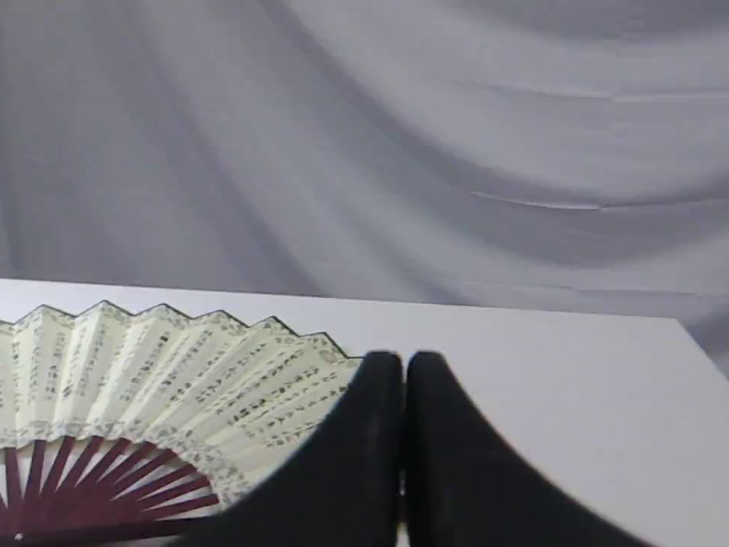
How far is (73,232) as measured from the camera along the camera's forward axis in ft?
4.318

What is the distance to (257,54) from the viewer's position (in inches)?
44.74

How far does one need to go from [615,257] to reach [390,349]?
762mm

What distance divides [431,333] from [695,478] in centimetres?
27.2

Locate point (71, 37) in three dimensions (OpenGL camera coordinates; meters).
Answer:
(-0.485, 0.392, -1.164)

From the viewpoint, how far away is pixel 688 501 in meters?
0.508

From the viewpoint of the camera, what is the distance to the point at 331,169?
1.219 metres

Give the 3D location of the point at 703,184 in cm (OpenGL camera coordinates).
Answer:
(60.8, 16.0, -120.6)

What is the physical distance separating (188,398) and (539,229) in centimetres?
84.4

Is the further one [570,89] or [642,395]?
[570,89]

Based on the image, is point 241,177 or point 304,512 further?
point 241,177

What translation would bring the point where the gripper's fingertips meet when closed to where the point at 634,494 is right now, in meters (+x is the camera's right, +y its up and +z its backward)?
(0.193, -0.140, -0.390)

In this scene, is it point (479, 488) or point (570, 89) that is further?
point (570, 89)

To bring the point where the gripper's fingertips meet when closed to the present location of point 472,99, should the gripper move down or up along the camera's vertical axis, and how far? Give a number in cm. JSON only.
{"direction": "up", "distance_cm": 31.9}

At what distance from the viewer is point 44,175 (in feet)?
4.194

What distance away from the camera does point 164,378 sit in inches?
23.35

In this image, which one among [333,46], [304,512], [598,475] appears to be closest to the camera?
[304,512]

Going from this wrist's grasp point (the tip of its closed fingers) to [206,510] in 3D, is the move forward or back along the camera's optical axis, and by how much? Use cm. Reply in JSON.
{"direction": "forward", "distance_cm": 34.4}

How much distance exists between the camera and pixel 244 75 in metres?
1.156

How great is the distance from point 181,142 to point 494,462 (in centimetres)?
121.4

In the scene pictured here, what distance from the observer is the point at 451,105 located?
115.5 centimetres

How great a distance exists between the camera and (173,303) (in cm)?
71.4

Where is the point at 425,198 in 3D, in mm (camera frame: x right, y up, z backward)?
(110, 135, -1235)

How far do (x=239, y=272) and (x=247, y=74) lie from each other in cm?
37.5

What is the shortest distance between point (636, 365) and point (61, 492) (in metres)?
0.503

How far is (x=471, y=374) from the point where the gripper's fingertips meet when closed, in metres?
0.530

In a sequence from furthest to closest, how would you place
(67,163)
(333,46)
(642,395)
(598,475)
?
(67,163) → (333,46) → (642,395) → (598,475)
